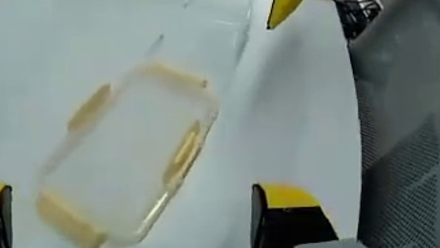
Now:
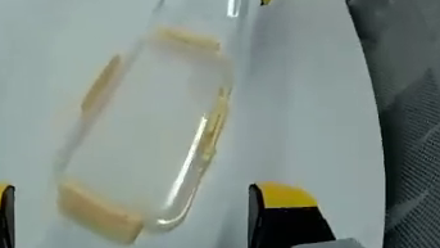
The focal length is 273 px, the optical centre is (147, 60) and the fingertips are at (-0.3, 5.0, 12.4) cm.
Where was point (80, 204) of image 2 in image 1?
[54, 212]
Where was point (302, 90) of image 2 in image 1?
[282, 130]
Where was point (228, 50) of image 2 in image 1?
[215, 88]
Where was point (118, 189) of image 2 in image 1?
[90, 203]
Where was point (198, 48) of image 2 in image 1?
[185, 83]
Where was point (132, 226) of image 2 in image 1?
[96, 237]
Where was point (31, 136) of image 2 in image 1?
[23, 146]
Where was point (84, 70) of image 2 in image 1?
[78, 93]
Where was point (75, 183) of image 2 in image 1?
[52, 192]
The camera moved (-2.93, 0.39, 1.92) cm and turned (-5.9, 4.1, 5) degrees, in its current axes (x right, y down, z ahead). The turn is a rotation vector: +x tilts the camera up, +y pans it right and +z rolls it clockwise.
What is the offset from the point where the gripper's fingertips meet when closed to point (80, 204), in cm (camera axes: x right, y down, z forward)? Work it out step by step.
Match in image 1: (54, 212)
Lens distortion: too large to triangulate
Depth by eye ≈ 17.2 cm
Right of the camera ≈ -4.8 cm
Down from the camera ≈ 10.3 cm
Offset = (right, down, depth) - fingertips = (-4.8, 10.3, 17.2) - (-0.3, 5.0, 12.4) = (-4.5, 5.3, 4.8) cm
Between the fingers? no
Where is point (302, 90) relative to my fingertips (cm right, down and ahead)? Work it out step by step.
Match in image 1: (282, 130)
Lens distortion: too large to triangulate
Depth by eye ≈ 22.8 cm
Right of the camera ≈ 14.7 cm
Down from the camera ≈ 2.8 cm
Offset = (right, down, depth) - fingertips = (14.7, 2.8, 22.8) - (-0.3, 5.0, 12.4) = (15.0, -2.2, 10.4) cm
Between the fingers? no
